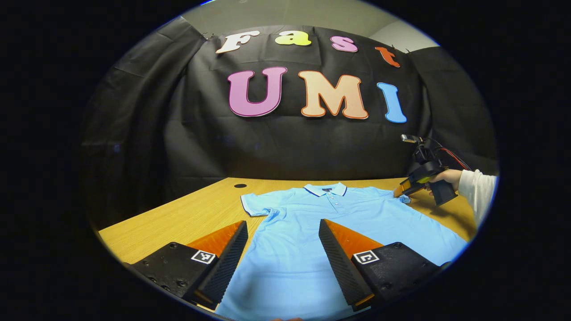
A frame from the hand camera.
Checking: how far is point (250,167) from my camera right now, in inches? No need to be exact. 27 in
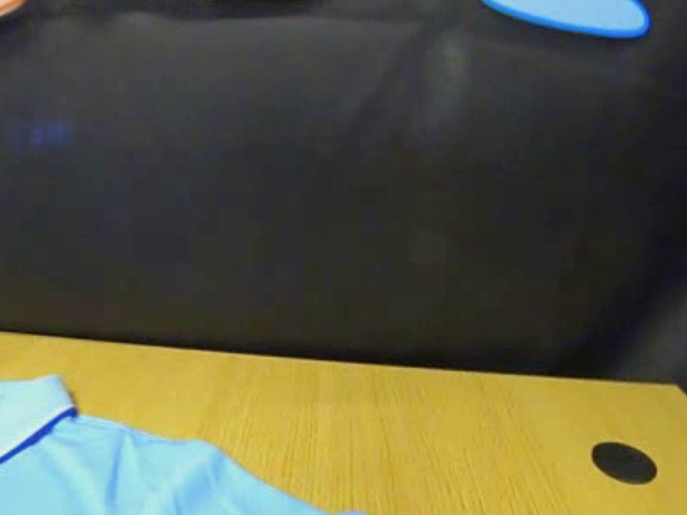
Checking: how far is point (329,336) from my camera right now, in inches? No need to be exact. 20 in
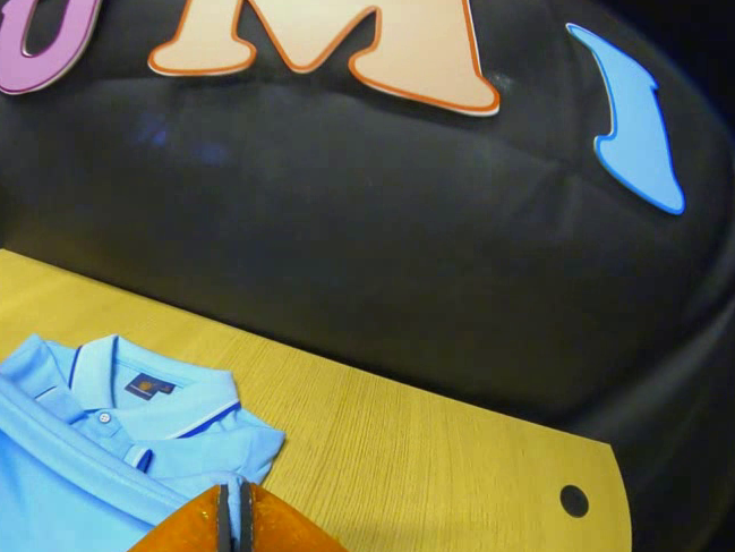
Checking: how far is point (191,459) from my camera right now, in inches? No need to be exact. 9 in
